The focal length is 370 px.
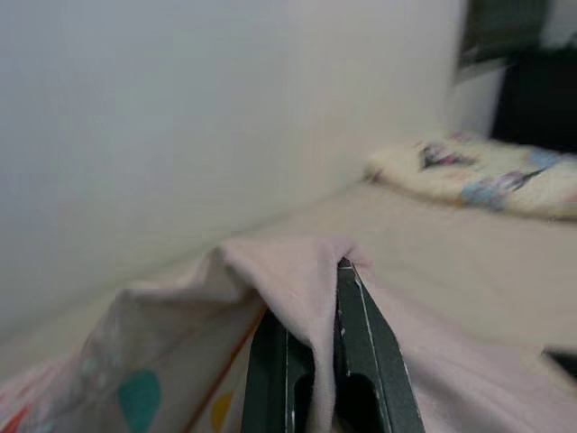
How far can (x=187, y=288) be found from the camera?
109 millimetres

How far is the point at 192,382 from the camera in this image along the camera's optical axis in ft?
0.373

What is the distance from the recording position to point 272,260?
3.49 inches

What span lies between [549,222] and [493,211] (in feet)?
0.463

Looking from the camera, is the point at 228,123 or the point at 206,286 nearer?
the point at 206,286

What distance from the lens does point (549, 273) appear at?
2.742 feet

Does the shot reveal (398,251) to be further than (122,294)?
Yes

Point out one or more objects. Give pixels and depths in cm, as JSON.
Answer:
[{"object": "polka-dot cloth", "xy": [135, 378], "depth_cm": 13.0}]

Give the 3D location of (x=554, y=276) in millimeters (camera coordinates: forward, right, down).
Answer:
(828, 610, 137)

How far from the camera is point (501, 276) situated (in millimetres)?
831

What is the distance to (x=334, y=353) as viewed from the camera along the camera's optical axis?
0.071 m

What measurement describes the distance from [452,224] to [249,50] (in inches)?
27.62

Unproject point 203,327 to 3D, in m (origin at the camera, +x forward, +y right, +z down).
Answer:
(0.113, -0.027, 0.035)

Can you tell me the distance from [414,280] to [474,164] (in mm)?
676

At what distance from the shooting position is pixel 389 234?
968mm

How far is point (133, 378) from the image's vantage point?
13.1 centimetres

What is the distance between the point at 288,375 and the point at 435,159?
1376 millimetres

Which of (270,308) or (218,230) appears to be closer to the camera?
(270,308)
